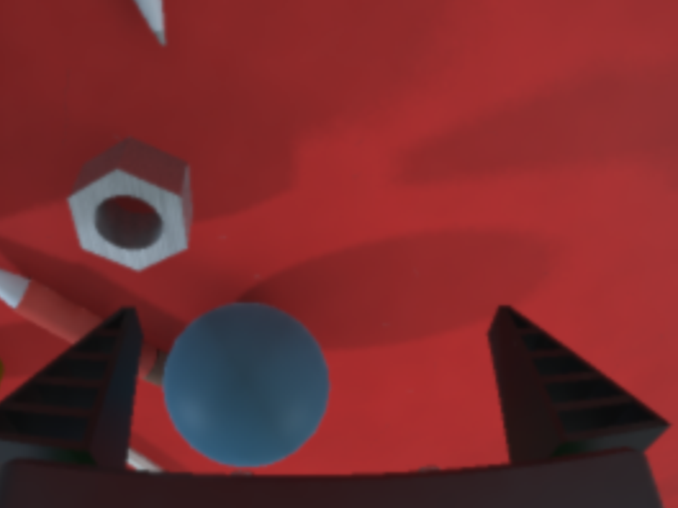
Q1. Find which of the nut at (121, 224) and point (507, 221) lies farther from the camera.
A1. point (507, 221)

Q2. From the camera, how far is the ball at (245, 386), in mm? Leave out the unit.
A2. 157

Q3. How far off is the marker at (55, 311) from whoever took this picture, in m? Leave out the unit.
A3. 0.177

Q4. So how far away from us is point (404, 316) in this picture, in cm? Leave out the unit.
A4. 21.1

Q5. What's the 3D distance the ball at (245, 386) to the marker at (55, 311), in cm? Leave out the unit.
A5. 7.8

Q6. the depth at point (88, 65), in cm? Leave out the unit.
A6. 13.0

